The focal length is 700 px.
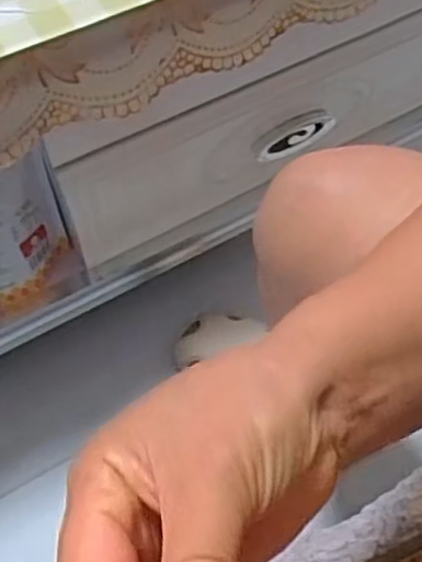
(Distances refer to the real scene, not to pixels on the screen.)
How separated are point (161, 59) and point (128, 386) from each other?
51.7 cm

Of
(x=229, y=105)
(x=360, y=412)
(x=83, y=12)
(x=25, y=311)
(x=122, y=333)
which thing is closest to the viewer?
(x=360, y=412)

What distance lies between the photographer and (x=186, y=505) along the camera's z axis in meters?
0.208

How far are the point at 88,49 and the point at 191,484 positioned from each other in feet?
1.466

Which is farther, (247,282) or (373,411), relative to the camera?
(247,282)

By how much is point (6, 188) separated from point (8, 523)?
1.311 ft

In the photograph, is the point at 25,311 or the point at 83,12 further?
the point at 25,311

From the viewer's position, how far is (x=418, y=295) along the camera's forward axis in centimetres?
28.6

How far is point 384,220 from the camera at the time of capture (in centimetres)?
43.4

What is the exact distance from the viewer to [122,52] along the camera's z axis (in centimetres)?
58.7

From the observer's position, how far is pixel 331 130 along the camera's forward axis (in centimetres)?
86.8

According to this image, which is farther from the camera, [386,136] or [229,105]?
[386,136]

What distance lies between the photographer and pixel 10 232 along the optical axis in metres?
0.759

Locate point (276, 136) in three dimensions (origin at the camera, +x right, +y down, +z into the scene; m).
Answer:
(0.079, -0.174, 0.825)

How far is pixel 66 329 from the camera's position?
0.908 m

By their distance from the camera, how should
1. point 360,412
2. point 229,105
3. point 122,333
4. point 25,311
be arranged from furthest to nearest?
point 122,333 > point 25,311 > point 229,105 > point 360,412

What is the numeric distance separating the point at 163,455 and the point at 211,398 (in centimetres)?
2.3

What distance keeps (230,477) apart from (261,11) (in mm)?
521

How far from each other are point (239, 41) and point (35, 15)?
191mm

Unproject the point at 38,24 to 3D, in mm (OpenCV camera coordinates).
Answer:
(-141, -210, 554)

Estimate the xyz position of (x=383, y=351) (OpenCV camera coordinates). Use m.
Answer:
(0.066, 0.026, 0.271)

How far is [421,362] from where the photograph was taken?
0.929 ft

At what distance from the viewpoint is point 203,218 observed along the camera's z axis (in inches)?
34.98
